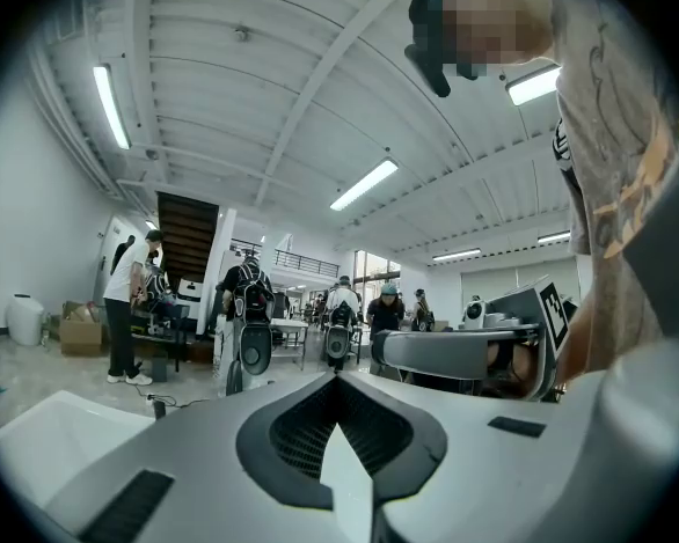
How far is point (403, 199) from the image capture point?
8.434 ft

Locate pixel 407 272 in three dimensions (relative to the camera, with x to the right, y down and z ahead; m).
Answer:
(2.456, 0.028, 6.110)

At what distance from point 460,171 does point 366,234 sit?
250.5 centimetres

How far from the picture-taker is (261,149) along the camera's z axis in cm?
190.6

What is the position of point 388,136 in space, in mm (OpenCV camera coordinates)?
(528, -1479, 1615)

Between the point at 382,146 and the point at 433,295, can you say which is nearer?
the point at 382,146

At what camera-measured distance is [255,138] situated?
1.722 metres

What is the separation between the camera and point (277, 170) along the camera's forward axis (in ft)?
7.489

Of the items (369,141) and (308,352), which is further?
(308,352)

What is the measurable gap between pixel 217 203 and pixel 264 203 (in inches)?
33.71

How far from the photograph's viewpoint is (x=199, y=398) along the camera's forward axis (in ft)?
3.919

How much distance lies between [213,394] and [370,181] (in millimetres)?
2946

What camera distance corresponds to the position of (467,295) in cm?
468.3

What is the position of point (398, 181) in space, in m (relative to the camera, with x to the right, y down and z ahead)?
(0.829, -1.299, 2.298)

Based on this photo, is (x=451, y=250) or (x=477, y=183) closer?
(x=477, y=183)

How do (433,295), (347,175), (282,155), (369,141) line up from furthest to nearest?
(433,295)
(347,175)
(282,155)
(369,141)

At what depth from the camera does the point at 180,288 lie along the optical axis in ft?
8.866

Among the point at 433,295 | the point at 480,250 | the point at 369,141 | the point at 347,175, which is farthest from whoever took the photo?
the point at 433,295

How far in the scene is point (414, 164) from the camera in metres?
1.955

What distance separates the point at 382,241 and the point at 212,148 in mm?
3922

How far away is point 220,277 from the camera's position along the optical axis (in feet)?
12.246

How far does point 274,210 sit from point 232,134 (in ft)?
5.039

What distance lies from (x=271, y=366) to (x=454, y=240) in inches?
180.52
